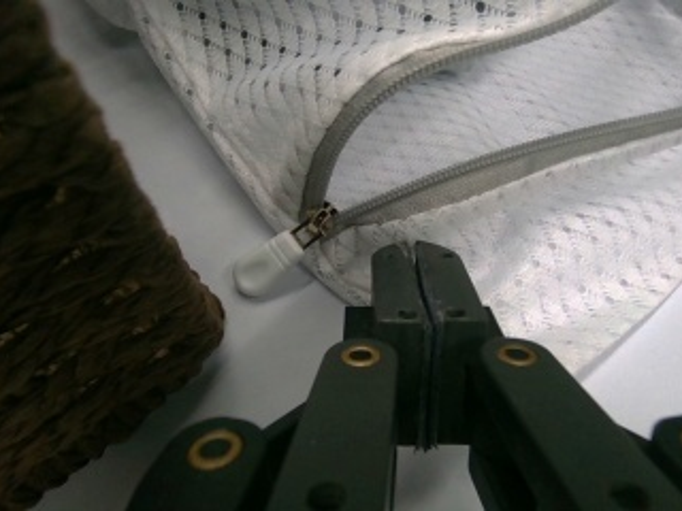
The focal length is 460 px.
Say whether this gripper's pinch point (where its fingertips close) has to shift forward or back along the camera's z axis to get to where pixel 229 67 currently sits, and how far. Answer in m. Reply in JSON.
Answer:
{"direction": "forward", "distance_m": 0.022}

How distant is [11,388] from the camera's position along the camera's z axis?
7.3 centimetres

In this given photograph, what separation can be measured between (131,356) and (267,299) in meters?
0.029

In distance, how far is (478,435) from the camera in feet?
0.241

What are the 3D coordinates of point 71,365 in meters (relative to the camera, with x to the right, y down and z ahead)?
(-0.044, 0.018, 0.078)

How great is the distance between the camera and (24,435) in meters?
0.081

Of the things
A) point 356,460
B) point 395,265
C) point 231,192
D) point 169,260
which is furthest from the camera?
point 231,192

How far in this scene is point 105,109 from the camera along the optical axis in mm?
150

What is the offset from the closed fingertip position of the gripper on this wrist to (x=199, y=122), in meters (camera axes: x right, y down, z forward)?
(-0.054, -0.044, 0.016)

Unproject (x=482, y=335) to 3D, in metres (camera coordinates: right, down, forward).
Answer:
(0.024, 0.013, 0.076)

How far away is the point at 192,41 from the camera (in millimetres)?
134

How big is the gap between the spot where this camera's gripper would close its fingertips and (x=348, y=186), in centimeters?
3.4

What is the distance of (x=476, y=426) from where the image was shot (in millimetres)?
75

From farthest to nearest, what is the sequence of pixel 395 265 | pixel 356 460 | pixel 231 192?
pixel 231 192, pixel 395 265, pixel 356 460

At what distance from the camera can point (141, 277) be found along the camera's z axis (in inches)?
2.83

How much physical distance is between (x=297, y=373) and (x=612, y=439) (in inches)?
2.72

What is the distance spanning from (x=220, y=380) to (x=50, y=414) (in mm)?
33

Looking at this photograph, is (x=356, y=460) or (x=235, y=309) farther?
(x=235, y=309)

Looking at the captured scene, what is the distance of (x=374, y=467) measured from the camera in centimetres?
5.1

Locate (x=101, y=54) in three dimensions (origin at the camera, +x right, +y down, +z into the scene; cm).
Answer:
(-8.2, -6.9, 16.3)

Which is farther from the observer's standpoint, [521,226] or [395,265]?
[521,226]

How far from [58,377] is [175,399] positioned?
0.032 meters

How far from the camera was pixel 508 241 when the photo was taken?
0.385 ft

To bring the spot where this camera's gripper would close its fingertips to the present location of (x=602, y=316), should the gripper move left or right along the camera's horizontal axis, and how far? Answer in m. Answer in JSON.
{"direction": "right", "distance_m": 0.047}

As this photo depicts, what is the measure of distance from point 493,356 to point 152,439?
76mm

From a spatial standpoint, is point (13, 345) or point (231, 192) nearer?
point (13, 345)

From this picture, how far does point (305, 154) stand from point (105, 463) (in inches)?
3.31
